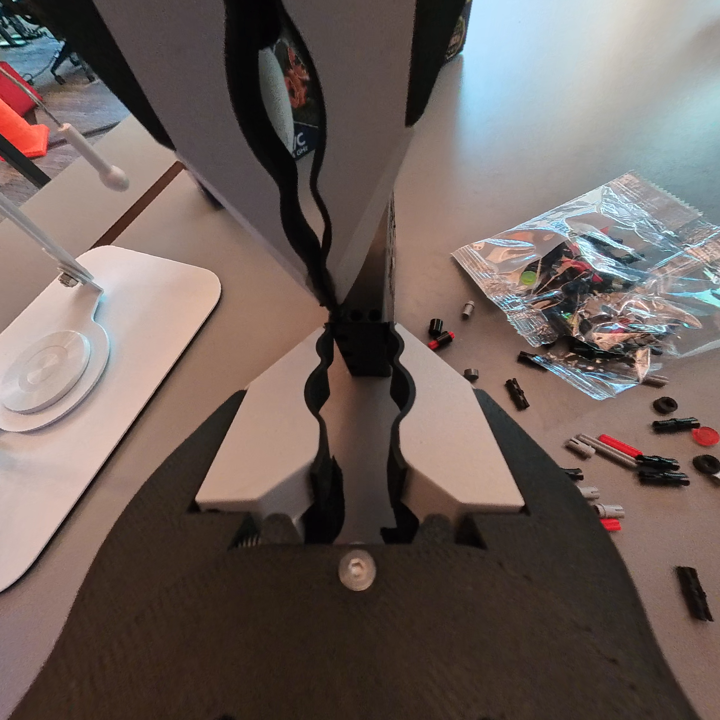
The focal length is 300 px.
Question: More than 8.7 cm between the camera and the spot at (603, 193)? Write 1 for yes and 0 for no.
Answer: 1

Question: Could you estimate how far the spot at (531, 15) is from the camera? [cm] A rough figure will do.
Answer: about 34 cm

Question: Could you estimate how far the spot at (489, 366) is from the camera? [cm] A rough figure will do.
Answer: about 17 cm

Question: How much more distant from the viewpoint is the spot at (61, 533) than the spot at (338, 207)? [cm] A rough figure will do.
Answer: about 8 cm

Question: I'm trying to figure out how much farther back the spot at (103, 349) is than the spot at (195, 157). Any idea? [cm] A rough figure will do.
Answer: about 14 cm

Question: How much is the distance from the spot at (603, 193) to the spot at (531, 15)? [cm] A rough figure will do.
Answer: about 32 cm

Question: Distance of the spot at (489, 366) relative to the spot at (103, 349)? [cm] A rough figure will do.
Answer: about 26 cm

